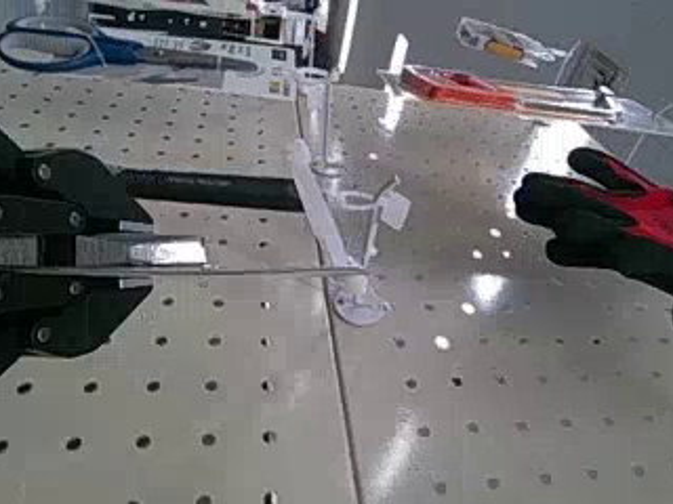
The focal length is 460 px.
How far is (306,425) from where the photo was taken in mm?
229

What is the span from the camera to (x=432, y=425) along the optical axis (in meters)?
0.24

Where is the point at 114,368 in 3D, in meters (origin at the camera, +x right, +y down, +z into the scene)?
(-0.114, 0.060, 0.233)

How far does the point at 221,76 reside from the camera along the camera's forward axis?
1.095ft

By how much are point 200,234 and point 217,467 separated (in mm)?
168

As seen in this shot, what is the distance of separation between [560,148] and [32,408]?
0.59 m

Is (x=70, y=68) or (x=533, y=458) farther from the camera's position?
(x=70, y=68)

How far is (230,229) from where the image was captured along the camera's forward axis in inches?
13.10

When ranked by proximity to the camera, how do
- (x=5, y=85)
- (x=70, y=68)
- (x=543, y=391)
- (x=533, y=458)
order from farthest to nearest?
(x=5, y=85), (x=70, y=68), (x=543, y=391), (x=533, y=458)

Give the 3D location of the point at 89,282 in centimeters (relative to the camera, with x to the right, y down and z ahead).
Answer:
(-6.2, 0.8, 11.5)

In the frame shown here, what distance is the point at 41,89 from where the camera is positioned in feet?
1.47

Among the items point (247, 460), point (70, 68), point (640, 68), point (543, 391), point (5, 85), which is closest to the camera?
point (247, 460)

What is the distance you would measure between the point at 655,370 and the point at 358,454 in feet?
0.72

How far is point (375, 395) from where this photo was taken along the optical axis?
24.9 centimetres

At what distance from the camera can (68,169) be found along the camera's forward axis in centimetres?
10.9

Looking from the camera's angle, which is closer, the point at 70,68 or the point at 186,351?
the point at 186,351

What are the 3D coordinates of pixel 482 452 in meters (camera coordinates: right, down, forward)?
(0.076, 0.105, 0.235)

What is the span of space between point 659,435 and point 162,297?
30.4 cm

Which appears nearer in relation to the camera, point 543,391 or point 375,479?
point 375,479

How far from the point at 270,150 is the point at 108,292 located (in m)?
0.33

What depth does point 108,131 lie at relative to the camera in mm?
407

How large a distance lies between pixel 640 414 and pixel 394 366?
0.504 ft

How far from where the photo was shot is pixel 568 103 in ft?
1.34
